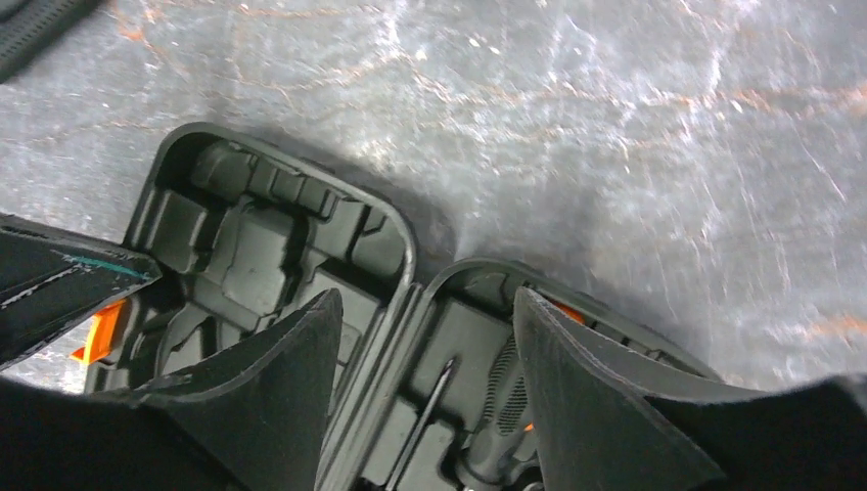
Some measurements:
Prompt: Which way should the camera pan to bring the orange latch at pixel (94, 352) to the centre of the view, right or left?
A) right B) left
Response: B) left

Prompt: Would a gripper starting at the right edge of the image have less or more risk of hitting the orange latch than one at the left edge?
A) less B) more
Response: A) less

